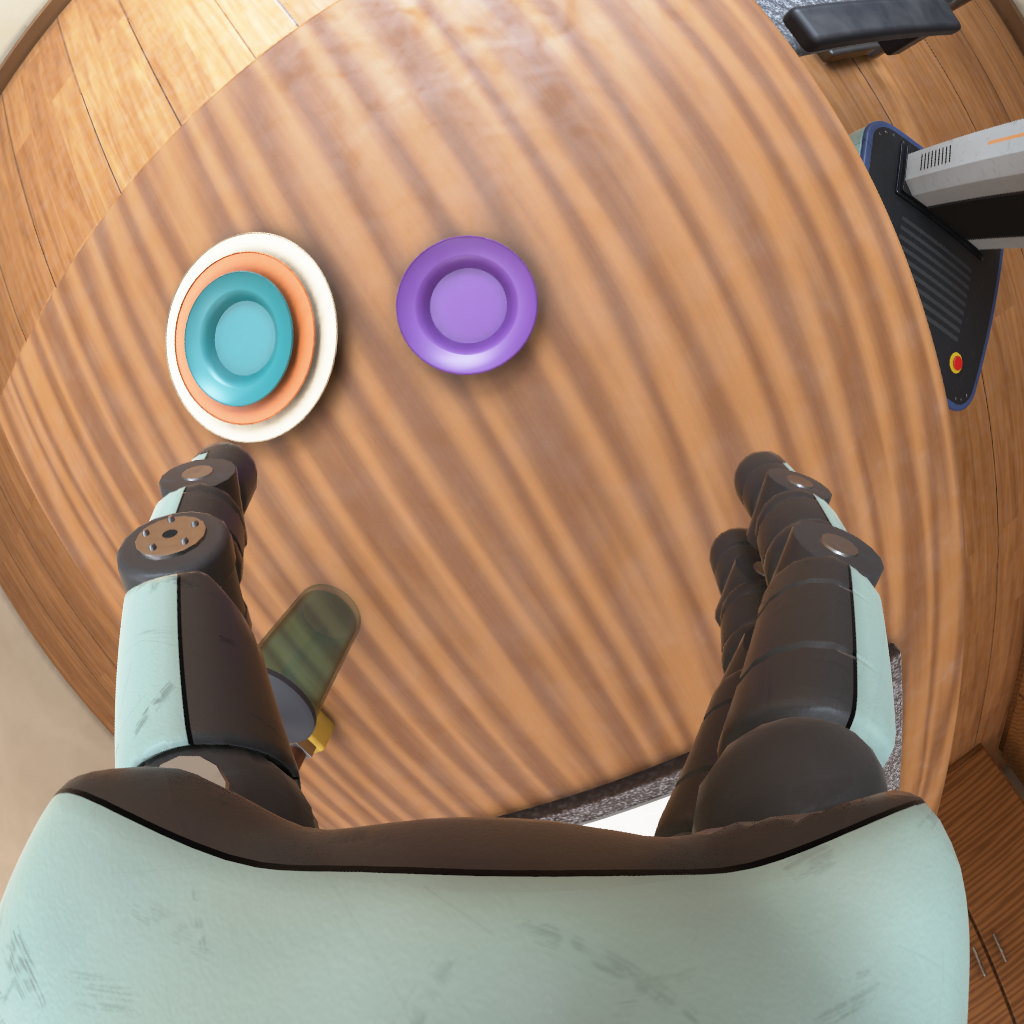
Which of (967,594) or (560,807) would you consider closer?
(560,807)

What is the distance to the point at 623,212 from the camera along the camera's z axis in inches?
11.69

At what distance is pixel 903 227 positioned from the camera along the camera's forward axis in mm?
631

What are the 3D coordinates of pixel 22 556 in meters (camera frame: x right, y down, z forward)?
(-2.220, 0.202, 1.386)

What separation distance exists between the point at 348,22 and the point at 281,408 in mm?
342

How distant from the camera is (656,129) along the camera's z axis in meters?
0.269

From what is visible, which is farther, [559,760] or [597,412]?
[559,760]

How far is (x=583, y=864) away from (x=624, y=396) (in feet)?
1.141

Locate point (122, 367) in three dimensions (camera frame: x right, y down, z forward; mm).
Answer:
(-381, -141, 352)

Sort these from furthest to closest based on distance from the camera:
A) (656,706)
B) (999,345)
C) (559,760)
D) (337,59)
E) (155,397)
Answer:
(999,345) → (559,760) → (656,706) → (155,397) → (337,59)

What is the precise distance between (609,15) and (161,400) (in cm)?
51.2

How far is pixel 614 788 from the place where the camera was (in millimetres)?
492

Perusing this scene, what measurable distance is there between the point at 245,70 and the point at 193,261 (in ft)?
0.608

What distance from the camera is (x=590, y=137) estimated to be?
27.6 cm

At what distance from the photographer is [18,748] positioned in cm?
122.1

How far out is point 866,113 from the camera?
71.6cm

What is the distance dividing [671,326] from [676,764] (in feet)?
1.485

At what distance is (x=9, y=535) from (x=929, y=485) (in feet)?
9.473

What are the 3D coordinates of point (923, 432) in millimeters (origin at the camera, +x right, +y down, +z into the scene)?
(387, -75, 336)

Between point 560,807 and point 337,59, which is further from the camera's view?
point 560,807

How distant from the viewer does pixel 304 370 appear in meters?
0.329

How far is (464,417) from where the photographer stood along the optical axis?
360 mm

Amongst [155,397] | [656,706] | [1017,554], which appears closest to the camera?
[155,397]
